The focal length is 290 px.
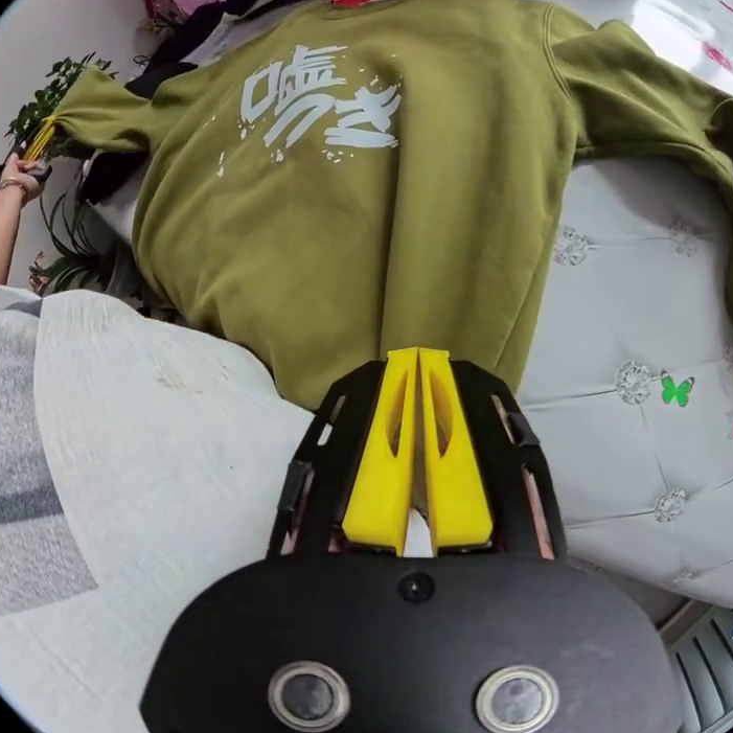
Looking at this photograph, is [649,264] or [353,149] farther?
[353,149]

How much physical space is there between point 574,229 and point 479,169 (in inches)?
3.58

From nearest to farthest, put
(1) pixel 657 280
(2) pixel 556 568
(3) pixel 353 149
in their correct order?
(2) pixel 556 568, (1) pixel 657 280, (3) pixel 353 149

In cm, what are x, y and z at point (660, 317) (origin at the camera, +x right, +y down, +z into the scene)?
(23.2, -3.9, 15.5)

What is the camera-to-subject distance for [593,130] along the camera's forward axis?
14.6 centimetres

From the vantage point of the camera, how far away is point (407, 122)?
195 millimetres

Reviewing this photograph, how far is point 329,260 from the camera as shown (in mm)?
237

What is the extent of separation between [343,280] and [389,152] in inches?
5.06

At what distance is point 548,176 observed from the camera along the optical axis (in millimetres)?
162

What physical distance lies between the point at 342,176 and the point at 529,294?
190 millimetres

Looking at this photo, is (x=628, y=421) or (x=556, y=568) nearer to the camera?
(x=556, y=568)

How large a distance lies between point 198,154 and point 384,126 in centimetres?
27.2

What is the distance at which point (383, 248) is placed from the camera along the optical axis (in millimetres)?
224

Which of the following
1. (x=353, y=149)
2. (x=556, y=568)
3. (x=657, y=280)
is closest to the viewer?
(x=556, y=568)

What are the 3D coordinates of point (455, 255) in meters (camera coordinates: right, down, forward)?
(0.063, -0.080, 0.194)

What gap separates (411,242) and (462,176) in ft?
0.227

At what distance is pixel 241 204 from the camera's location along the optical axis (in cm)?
28.0

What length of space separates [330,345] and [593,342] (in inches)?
8.24

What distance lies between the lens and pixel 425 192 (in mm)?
195

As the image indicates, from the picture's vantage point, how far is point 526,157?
0.536 ft

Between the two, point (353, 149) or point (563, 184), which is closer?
point (563, 184)

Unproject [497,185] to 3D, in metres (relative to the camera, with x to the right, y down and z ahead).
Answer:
(0.093, -0.135, 0.177)

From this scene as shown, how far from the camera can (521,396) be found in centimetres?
20.1
